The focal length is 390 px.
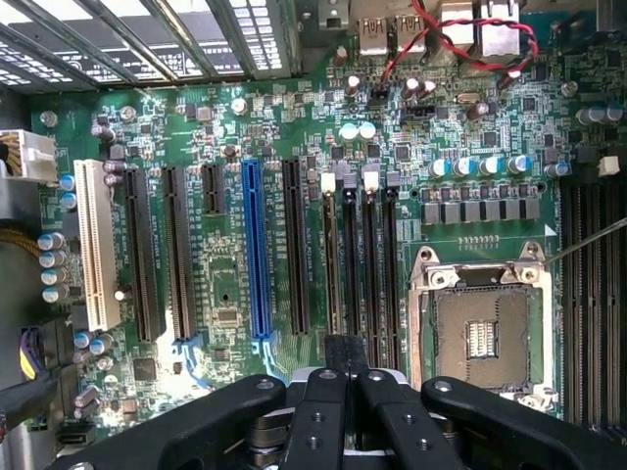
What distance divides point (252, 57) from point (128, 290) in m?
0.132

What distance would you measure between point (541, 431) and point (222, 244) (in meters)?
0.163

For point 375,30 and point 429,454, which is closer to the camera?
point 429,454

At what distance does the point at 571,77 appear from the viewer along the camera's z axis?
199 mm

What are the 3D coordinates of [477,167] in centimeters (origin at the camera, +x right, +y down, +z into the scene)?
(8.7, -3.8, 20.2)

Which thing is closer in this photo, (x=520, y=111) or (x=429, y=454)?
(x=429, y=454)

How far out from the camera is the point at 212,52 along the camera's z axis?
201 mm

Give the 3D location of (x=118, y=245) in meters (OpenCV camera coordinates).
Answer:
(-0.105, 0.003, 0.207)

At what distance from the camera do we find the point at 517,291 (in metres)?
0.205

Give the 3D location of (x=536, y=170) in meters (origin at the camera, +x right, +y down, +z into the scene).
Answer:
(0.118, -0.036, 0.202)

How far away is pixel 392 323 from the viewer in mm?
206

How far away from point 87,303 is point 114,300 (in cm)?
1.3

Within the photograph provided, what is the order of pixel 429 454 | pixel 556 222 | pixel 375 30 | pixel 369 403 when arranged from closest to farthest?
pixel 429 454 → pixel 369 403 → pixel 375 30 → pixel 556 222

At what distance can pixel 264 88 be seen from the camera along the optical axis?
201mm

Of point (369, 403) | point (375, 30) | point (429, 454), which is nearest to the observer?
point (429, 454)

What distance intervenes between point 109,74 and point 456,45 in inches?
6.76

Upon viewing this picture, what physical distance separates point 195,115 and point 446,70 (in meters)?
0.133

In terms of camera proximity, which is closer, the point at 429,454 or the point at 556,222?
the point at 429,454

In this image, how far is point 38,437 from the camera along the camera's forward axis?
0.663ft

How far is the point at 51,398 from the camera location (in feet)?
0.530

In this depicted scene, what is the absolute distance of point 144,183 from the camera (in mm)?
203

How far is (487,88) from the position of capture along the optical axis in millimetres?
200

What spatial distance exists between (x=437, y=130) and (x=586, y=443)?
15.8 centimetres
